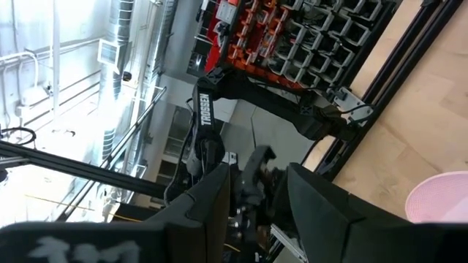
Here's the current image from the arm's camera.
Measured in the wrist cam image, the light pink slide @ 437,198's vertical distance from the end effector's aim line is 84 mm down.
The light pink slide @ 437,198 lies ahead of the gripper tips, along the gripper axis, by 98 mm.
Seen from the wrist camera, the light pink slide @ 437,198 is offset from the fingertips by 187 mm right.
